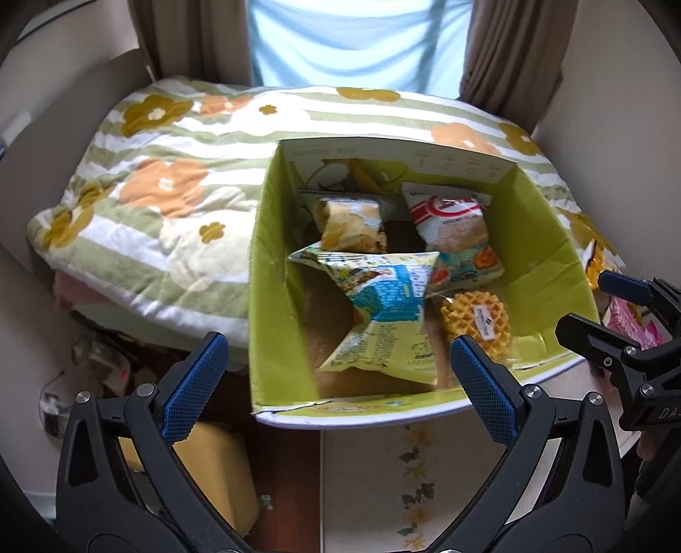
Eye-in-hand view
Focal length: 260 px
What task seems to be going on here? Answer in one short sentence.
A gripper seems to be moving packaged snacks into or out of an open box.
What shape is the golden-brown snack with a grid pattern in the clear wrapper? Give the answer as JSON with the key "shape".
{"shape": "round"}
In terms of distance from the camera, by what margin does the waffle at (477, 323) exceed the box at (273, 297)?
roughly 0.050m
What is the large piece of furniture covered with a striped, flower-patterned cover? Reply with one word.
Bed
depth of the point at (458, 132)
roughly 0.816m
